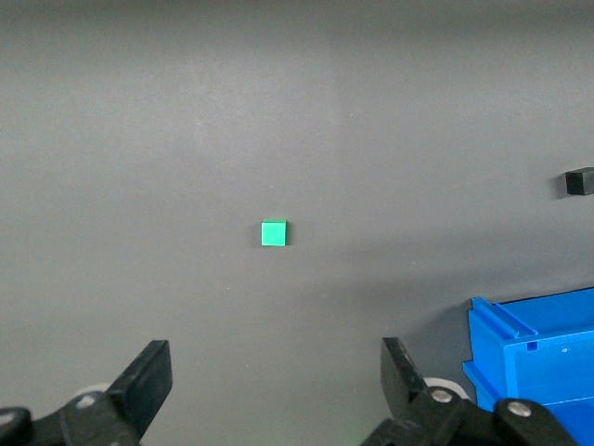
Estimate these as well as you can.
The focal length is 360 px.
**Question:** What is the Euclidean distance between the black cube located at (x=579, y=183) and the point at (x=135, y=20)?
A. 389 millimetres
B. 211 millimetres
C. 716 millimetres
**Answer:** C

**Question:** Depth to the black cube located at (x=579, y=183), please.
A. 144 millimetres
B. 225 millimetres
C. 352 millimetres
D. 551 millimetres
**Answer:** D

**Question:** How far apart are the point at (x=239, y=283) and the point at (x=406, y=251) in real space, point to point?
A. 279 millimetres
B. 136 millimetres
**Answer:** A

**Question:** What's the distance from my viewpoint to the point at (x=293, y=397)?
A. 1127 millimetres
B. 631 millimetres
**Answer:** B

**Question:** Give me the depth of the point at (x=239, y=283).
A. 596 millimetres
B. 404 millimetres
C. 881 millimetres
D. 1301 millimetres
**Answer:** A

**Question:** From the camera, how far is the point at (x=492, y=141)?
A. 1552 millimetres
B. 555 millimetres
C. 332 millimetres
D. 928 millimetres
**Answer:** B

